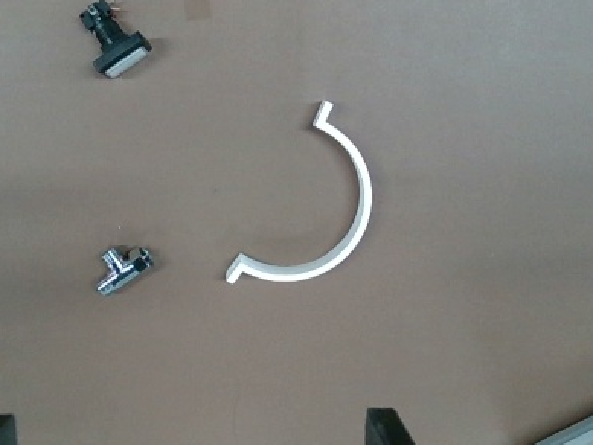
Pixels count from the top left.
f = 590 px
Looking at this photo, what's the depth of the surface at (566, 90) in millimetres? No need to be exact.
579 mm
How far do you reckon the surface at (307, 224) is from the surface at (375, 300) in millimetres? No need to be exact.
105 mm
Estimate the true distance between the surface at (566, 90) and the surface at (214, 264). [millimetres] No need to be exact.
373 mm
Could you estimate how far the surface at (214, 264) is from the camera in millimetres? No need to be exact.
583 mm
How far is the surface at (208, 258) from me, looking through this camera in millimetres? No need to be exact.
581 mm
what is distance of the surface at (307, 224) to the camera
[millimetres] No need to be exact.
583 mm
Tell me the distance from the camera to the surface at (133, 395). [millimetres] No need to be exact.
605 mm
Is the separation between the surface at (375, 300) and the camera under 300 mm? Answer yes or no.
no
